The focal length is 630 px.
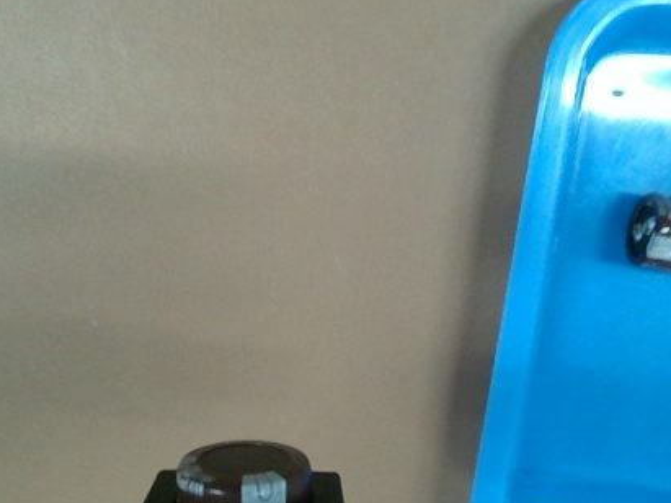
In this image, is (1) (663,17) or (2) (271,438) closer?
(1) (663,17)

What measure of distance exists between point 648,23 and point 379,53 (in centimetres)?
10.2

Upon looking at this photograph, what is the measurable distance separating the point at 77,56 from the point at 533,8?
0.198 metres

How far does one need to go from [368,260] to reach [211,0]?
0.133 metres

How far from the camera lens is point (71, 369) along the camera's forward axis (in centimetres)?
30.8

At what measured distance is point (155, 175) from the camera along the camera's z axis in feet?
0.952

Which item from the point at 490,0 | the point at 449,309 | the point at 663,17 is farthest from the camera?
the point at 449,309

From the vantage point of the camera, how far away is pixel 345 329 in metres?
0.299

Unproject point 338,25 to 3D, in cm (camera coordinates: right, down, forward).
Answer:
(0.1, -9.6, 27.6)

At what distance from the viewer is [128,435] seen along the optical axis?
31.3cm

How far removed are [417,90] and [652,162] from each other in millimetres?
103

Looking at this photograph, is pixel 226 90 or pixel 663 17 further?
pixel 226 90

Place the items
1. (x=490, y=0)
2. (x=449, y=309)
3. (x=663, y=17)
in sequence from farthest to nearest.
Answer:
(x=449, y=309)
(x=490, y=0)
(x=663, y=17)

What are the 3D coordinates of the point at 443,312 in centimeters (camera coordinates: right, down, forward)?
(4.9, 2.9, 29.5)

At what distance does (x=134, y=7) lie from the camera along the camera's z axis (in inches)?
10.96

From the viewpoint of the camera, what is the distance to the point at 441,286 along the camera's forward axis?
293 millimetres

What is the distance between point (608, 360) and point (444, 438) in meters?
0.082

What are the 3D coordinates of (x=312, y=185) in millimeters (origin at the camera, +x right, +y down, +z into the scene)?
(-11, -30, 288)

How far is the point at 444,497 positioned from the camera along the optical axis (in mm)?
311

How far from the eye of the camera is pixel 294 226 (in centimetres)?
29.2

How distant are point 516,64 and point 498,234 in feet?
0.236

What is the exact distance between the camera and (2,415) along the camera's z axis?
31.5cm
